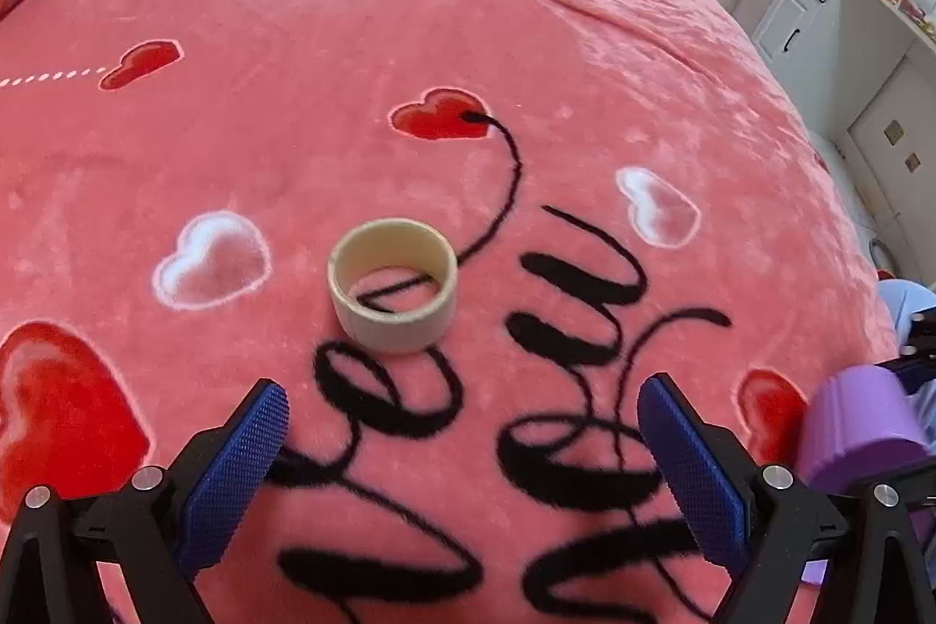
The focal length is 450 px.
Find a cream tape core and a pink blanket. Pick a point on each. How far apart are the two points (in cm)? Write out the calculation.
Cream tape core: pixel (384, 243), depth ~ 15.5 cm
Pink blanket: pixel (117, 201), depth ~ 16.2 cm
Offset across the image ~ 13.4 cm
Depth offset = 16.2 - 15.5 = 0.7 cm
Straight-line distance = sqrt(offset across the image**2 + depth offset**2) = sqrt(13.4**2 + 0.7**2) = 13.4 cm
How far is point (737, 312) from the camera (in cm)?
18.0
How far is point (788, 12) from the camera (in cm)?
117.2
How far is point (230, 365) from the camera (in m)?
0.136
